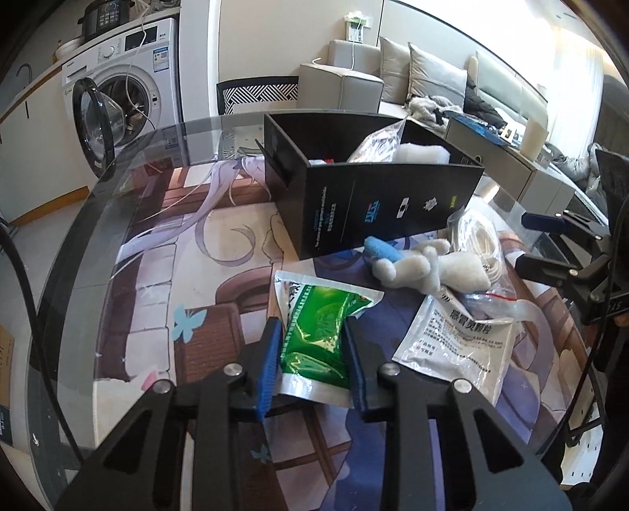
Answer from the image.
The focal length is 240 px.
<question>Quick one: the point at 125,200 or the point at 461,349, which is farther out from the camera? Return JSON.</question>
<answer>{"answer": "point at 125,200"}</answer>
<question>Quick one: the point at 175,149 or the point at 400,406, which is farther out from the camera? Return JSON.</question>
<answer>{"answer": "point at 175,149"}</answer>
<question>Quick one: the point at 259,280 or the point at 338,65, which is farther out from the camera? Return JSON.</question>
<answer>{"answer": "point at 338,65"}</answer>
